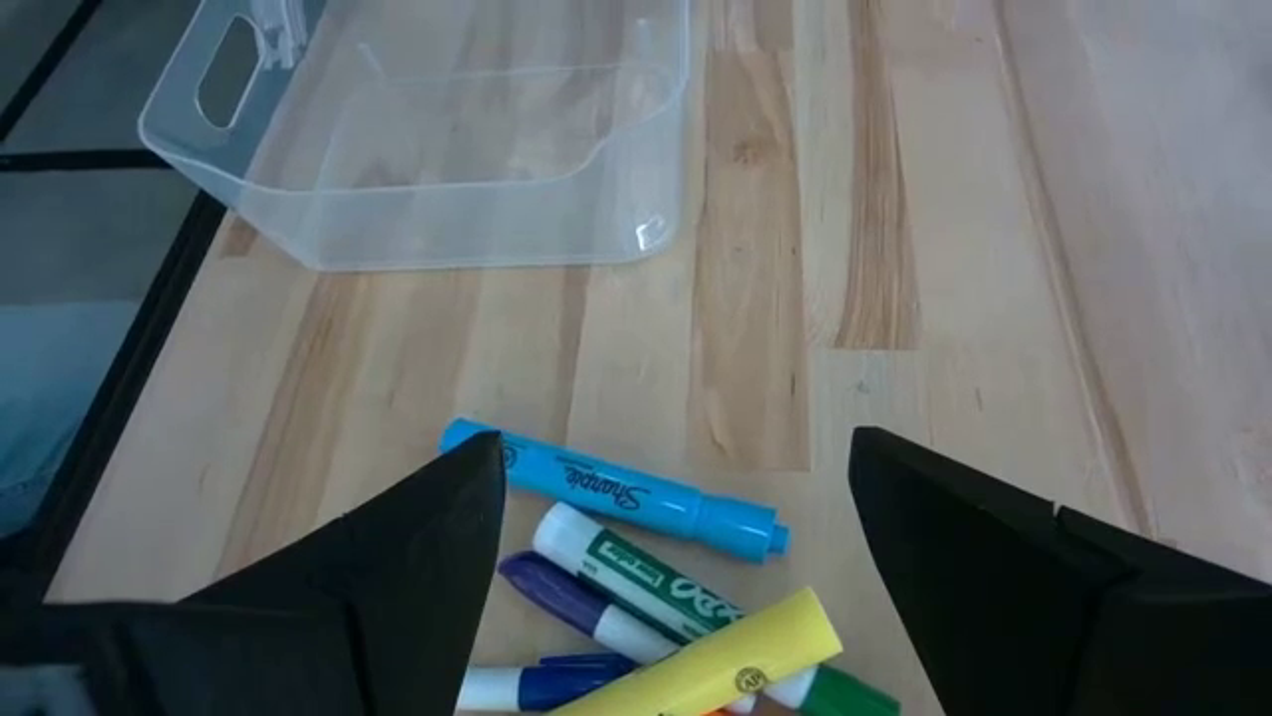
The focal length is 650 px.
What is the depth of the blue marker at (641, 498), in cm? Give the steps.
Actual span ≈ 1.6 cm
Endpoints: (635, 521), (648, 473)
Span in the image = √((648 − 635)² + (521 − 473)²) = 50 px
Distance from the camera = focal length × actual span ÷ span in the image = 650 × 1.6 ÷ 50 = 20.8 cm
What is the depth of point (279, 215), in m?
0.247
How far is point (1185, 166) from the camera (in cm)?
26.0
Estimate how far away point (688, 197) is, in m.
0.284
